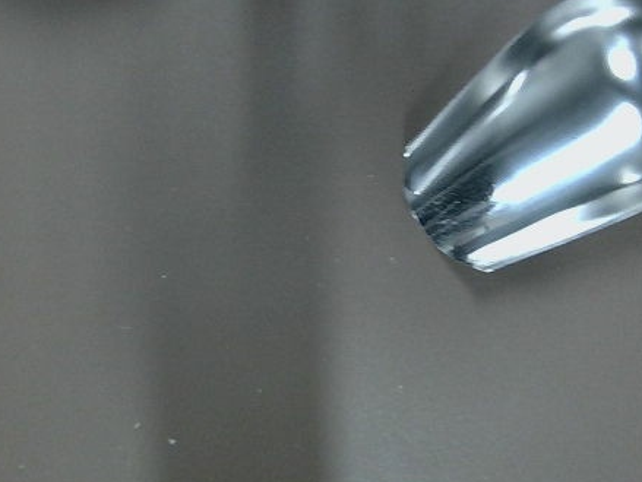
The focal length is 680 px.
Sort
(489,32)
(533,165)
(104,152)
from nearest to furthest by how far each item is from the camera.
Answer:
(533,165), (489,32), (104,152)

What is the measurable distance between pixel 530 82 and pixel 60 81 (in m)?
0.230

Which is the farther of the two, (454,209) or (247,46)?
(247,46)

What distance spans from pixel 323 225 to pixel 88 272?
0.121m

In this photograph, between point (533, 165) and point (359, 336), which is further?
point (359, 336)

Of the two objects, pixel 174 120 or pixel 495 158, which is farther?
pixel 174 120

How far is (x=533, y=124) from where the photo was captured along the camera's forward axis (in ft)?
0.968

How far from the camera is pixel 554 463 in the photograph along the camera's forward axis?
32.4 centimetres

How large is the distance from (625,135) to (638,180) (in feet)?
0.069

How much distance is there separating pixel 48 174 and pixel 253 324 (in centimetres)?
12.9

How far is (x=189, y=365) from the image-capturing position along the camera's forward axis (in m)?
0.343

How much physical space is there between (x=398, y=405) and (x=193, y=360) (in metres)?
0.104

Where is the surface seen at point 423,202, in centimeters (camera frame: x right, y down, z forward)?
(4.9, -1.8, 31.8)

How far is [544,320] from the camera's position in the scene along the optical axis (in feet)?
1.058

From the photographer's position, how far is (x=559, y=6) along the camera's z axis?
282mm

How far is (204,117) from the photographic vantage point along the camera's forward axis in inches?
13.34

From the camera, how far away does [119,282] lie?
34.6cm

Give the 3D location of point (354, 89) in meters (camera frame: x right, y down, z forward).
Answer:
(0.017, -0.074, 0.330)

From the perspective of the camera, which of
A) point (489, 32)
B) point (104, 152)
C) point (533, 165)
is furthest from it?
point (104, 152)

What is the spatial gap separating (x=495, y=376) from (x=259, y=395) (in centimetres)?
11.6

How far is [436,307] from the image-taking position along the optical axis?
0.328 m

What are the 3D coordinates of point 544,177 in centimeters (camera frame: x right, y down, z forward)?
(10.0, -2.8, 29.7)

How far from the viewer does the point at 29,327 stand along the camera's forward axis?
0.352 m
